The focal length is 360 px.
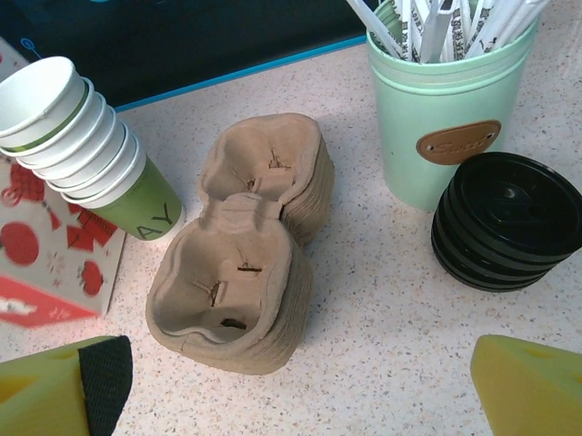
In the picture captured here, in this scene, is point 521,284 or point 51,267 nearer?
point 521,284

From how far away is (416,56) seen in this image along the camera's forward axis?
0.837ft

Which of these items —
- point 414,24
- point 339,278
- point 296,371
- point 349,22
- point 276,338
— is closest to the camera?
point 276,338

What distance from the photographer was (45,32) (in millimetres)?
523

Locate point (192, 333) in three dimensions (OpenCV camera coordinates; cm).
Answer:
(-6.5, 7.3, 22.9)

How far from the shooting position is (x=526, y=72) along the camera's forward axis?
0.389 metres

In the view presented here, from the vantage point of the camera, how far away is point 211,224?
280mm

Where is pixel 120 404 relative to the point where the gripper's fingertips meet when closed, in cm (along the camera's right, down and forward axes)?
(-4.5, 1.2, -0.3)

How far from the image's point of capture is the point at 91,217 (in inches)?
15.14

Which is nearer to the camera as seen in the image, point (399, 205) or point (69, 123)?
point (69, 123)

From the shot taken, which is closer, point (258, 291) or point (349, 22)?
point (258, 291)

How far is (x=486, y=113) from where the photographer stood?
239 millimetres

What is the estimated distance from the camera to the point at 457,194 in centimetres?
24.5

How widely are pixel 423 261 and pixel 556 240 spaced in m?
0.103

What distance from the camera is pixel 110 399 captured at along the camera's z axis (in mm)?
85

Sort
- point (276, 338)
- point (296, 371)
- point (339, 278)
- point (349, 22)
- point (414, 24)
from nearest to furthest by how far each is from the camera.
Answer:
point (276, 338)
point (414, 24)
point (296, 371)
point (339, 278)
point (349, 22)

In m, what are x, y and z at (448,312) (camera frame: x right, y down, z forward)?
(0.124, 0.073, 0.281)

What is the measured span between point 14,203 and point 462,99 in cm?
36.5

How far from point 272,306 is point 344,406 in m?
0.112

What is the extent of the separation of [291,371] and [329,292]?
0.241 ft

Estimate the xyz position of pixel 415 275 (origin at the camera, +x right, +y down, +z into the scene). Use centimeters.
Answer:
(10.5, 4.6, 30.5)

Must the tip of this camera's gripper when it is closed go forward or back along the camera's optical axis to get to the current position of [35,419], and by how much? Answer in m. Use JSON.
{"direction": "back", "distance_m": 0.031}

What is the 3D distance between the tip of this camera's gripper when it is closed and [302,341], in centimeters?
22.1

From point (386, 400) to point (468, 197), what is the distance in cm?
16.0

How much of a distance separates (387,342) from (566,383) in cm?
23.1

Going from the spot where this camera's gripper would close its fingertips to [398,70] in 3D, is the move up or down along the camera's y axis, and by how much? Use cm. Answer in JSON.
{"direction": "up", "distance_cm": 13.1}

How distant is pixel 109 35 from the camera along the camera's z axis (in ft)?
1.734
